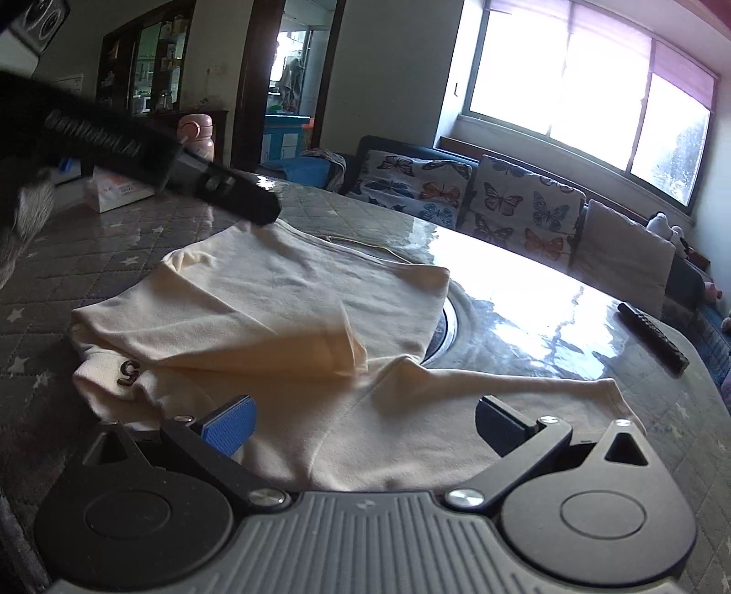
How much distance separates the camera from the spot at pixel (299, 555) (inches)?
1.6 inches.
Judge whether the spot at pixel (293, 232) lies more than 20 inches away from the camera.
No.
Identify the one closer to the camera: the spot at pixel (653, 301) or the spot at pixel (282, 45).
The spot at pixel (653, 301).
Along the viewing direction, how far away is the spot at pixel (187, 224) (inches)?
16.9 inches.
The spot at pixel (248, 265) is how far from the camera (inches)?
14.1 inches.
Distance of the spot at pixel (416, 235) from the lens (inches)?
21.2 inches.
Kindly provide the distance between the spot at pixel (282, 45) and the spot at pixel (299, 555). Measure in inches.
176.2 inches.
